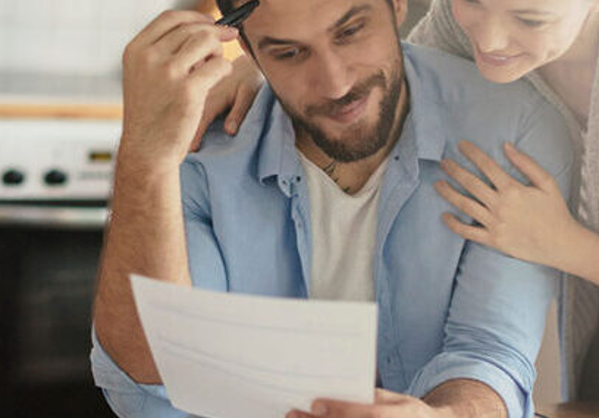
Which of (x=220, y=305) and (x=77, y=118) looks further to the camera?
(x=77, y=118)

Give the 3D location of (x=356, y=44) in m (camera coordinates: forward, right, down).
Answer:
(1.63, 0.07, -0.20)

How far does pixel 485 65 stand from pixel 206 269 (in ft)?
1.36

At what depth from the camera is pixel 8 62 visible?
348cm

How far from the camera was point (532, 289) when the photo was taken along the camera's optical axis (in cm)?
161

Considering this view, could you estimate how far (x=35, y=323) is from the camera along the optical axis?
9.93 ft

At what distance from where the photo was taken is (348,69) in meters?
1.63

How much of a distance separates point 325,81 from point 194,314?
0.53 meters

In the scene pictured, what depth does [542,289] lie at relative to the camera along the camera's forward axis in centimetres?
163

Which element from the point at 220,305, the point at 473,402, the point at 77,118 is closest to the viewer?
the point at 220,305

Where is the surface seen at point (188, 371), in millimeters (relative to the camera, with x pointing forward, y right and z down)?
(1218, -99, 145)

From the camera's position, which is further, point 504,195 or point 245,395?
point 504,195

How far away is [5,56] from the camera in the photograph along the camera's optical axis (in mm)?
3473

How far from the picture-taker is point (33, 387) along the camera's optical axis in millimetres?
3029

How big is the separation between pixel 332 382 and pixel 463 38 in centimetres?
71

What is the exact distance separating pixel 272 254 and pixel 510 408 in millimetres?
376

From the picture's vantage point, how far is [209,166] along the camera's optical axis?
1.67m

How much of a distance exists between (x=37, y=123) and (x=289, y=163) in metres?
1.38

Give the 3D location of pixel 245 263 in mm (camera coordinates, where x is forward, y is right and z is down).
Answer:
(1673, -66, 66)

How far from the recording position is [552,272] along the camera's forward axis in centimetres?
164

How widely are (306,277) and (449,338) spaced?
0.20 m

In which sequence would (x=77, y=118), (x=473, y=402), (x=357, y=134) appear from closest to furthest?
(x=473, y=402)
(x=357, y=134)
(x=77, y=118)

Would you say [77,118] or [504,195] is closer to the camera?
[504,195]
